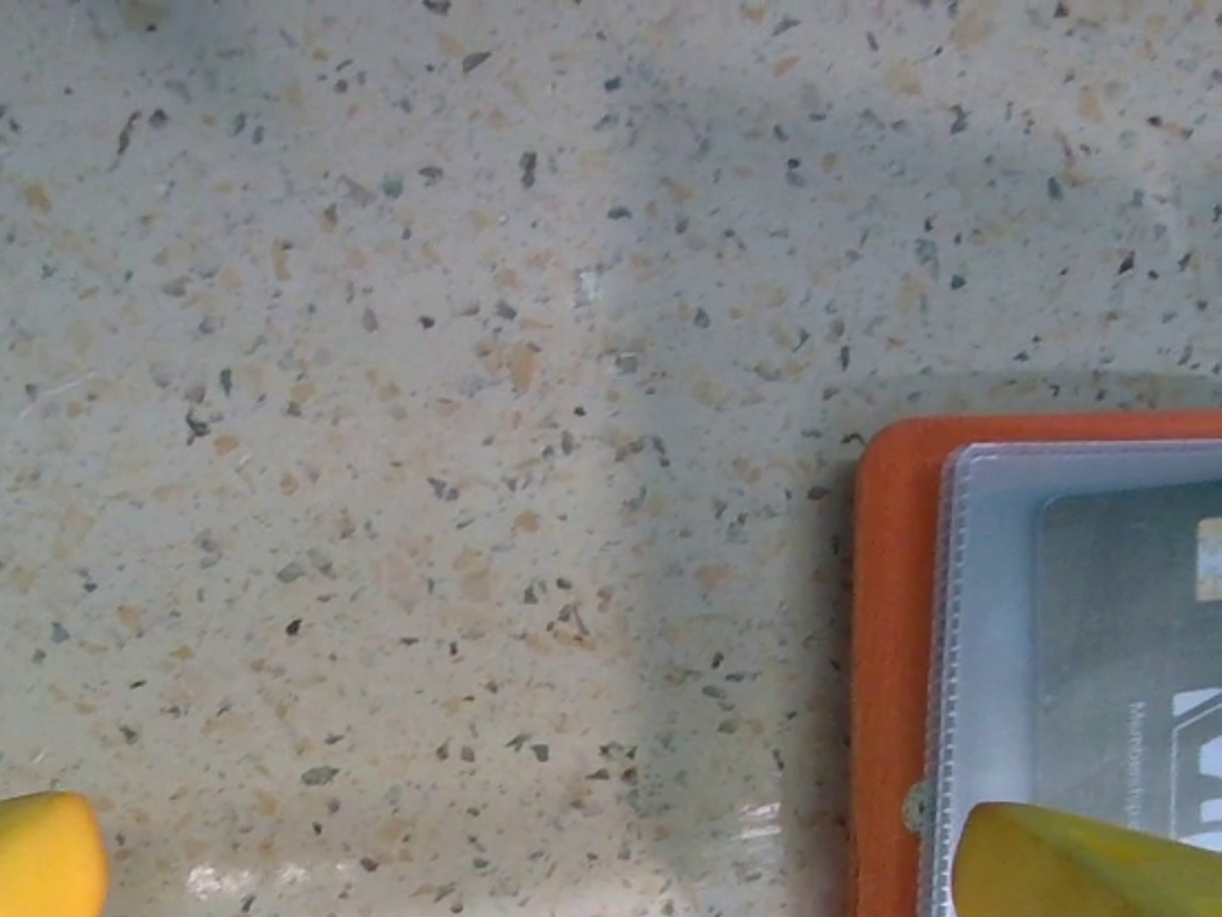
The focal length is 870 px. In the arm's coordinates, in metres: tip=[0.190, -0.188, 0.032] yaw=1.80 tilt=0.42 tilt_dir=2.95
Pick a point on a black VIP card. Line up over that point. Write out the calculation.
Black VIP card: pixel (1125, 559)
Spot straight below the gripper: (495, 769)
Offset right in the image ~ 0.083 m
Offset up in the image ~ 0.029 m
Image right, in the arm's axes = (cos(yaw), sin(yaw)) = (cos(1.80), sin(1.80)) = (-0.227, 0.974)
Image up, in the arm's axes = (-sin(yaw), cos(yaw)) = (-0.974, -0.227)
Move = offset right * image right + offset up * image up = 0.083 * (-0.227, 0.974) + 0.029 * (-0.974, -0.227) = (-0.047, 0.074) m
New position = tip + move = (0.190, -0.188) + (-0.047, 0.074) = (0.143, -0.114) m
Distance to move = sqrt((-0.047)**2 + 0.074**2) = 0.088 m
Lined up already (within 0.02 m)? 0.088 >= 0.02, so no
